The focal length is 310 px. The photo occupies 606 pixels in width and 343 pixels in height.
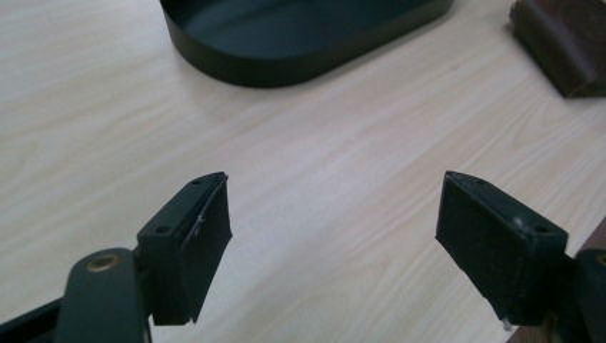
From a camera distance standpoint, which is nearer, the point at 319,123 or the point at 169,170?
the point at 169,170

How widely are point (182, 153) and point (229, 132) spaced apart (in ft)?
0.108

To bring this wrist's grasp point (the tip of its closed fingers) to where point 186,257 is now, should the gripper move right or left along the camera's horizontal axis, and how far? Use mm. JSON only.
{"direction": "left", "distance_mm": 37}

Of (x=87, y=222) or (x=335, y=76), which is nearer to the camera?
(x=87, y=222)

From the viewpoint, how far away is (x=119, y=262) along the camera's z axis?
0.212 ft

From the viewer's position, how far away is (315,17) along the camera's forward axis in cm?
26.9

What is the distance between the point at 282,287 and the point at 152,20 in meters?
0.229

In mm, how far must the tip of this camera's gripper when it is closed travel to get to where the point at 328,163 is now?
92

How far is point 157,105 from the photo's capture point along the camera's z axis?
21.0 centimetres

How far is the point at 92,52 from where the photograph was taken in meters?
0.225

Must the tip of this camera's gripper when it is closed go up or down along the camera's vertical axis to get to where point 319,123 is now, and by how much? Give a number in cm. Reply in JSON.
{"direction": "up", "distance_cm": 4.0}

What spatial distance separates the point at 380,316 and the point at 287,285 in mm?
52

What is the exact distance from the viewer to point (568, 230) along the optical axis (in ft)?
0.654

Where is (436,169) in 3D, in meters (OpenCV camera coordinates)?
(0.092, -0.001, 0.211)

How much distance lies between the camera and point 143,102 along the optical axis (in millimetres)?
210

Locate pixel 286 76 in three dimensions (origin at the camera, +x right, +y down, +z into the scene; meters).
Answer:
(-0.011, -0.067, 0.219)

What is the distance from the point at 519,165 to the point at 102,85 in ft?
0.985

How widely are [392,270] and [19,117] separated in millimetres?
248

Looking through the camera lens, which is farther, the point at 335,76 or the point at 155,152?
the point at 335,76

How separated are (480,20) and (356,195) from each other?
23.6 centimetres

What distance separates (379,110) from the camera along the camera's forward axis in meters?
0.230

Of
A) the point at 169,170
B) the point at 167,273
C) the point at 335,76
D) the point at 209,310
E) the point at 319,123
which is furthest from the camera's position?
the point at 335,76

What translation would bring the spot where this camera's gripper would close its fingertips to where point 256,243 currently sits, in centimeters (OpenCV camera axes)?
(-3.6, 3.4, 6.2)

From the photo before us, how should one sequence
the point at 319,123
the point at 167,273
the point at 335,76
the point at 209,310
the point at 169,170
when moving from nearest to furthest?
the point at 167,273 → the point at 209,310 → the point at 169,170 → the point at 319,123 → the point at 335,76

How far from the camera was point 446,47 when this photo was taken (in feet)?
0.894

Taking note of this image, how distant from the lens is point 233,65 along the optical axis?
0.677 ft

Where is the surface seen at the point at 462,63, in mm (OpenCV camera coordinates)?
(139, -93, 266)
